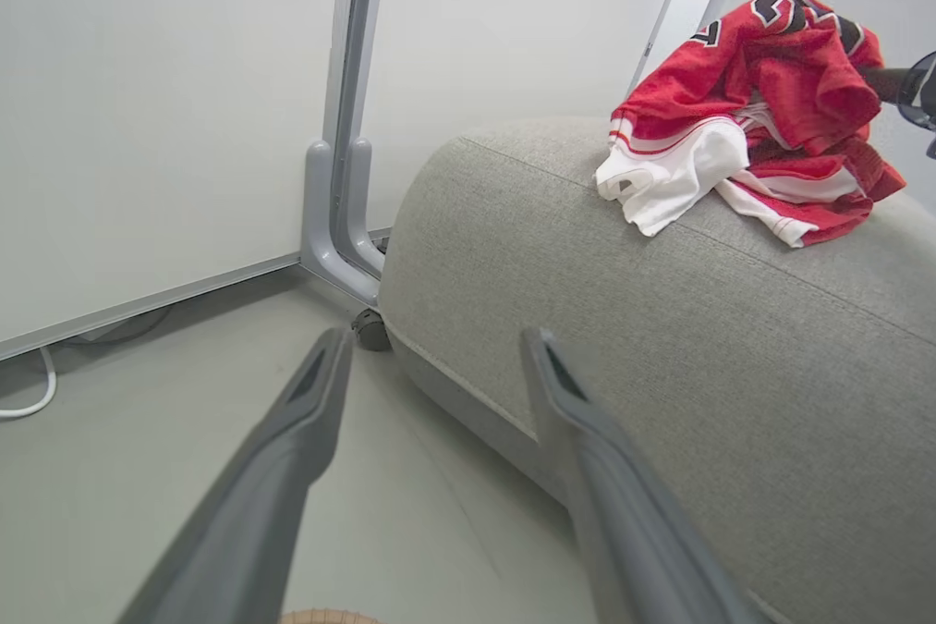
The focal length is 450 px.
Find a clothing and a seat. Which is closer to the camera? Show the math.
Clothing: at (765, 108), depth: about 32.5 cm
Seat: at (783, 376), depth: about 27.8 cm
Depths: 27.8 < 32.5
Closer to the camera: seat
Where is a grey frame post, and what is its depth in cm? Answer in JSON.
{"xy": [340, 219], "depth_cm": 71.8}
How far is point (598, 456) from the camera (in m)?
0.07
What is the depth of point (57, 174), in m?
0.39
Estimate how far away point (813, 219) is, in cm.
30.1
